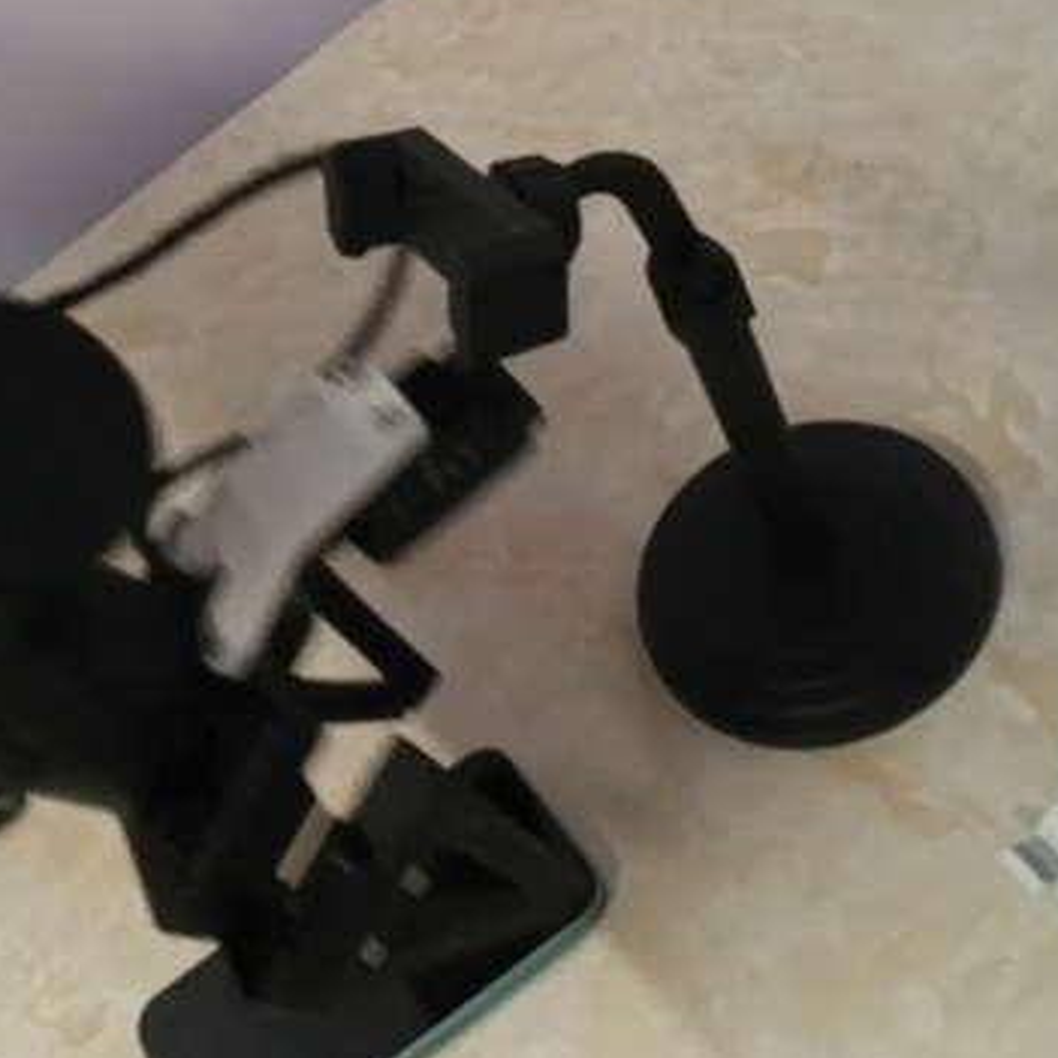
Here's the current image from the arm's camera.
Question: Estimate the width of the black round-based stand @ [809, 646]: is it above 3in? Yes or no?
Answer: Yes

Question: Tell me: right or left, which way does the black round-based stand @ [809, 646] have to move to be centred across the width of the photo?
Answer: Left

